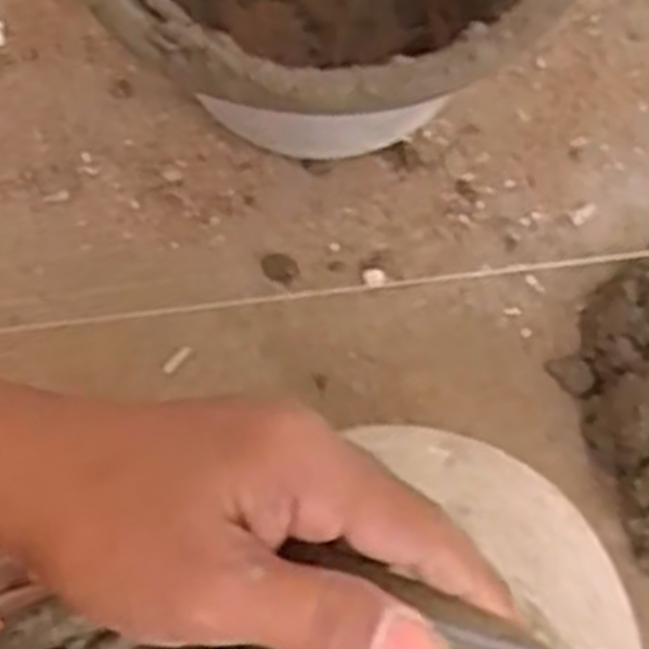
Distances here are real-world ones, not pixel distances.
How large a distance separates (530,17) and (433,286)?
17.0 cm

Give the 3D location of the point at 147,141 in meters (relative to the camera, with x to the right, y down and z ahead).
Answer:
(-0.103, -0.106, 0.641)

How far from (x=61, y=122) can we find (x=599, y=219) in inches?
12.44

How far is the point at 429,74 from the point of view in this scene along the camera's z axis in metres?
0.475

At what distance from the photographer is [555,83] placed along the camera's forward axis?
2.180ft

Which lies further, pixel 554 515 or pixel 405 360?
pixel 405 360

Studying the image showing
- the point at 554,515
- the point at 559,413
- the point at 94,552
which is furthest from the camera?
the point at 559,413

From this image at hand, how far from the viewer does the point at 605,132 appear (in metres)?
0.654

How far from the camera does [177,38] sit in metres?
0.463

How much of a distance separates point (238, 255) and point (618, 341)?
0.206 metres

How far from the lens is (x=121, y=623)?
0.276m

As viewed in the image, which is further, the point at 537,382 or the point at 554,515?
the point at 537,382

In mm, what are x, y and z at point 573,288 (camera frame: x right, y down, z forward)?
(133, -20, 609)

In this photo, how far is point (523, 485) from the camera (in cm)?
43.7

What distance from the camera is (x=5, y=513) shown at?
28.3 cm

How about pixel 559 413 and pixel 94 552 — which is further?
pixel 559 413

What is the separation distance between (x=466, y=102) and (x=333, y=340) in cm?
16.7

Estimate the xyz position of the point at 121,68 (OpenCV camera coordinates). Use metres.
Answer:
(-0.122, -0.154, 0.658)

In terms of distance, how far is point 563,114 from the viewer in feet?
2.159

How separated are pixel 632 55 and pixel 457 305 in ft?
0.657

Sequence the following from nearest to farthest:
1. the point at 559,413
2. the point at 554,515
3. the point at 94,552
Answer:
the point at 94,552 → the point at 554,515 → the point at 559,413

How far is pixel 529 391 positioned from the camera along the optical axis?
23.49 inches

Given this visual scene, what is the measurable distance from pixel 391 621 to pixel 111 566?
0.070 metres
